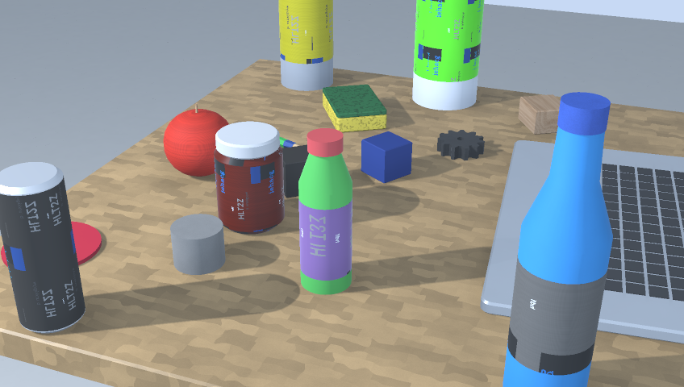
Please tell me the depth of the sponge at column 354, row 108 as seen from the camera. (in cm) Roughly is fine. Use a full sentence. The sponge at column 354, row 108 is at a depth of 106 centimetres.
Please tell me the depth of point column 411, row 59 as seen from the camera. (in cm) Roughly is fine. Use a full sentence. Point column 411, row 59 is at a depth of 430 centimetres.
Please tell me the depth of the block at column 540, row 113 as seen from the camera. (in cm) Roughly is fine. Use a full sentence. The block at column 540, row 113 is at a depth of 104 centimetres.
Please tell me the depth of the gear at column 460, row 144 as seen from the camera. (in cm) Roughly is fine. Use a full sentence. The gear at column 460, row 144 is at a depth of 99 centimetres.
